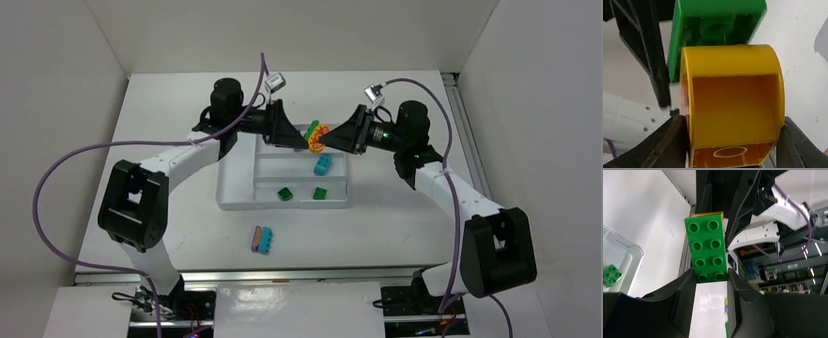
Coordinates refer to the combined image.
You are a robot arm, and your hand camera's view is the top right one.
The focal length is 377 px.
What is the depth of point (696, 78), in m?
0.133
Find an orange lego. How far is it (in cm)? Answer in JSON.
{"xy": [732, 103], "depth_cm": 13.4}
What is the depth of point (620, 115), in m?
0.538
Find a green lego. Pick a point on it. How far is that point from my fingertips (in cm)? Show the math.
Where the fingertips would meet: at (731, 123), depth ≈ 14.9 cm
Green lego: at (716, 15), depth ≈ 13.1 cm
Ahead = object depth - fingertip depth = 13.1 - 14.9 = -1.8 cm
Right of the fingertips ≈ -0.5 cm
Down from the fingertips ≈ -4.0 cm
Distance = √(ahead² + right² + down²) = √((-1.8)² + (-0.5)² + (-4.0)²) = 4.4 cm
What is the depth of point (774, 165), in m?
0.568
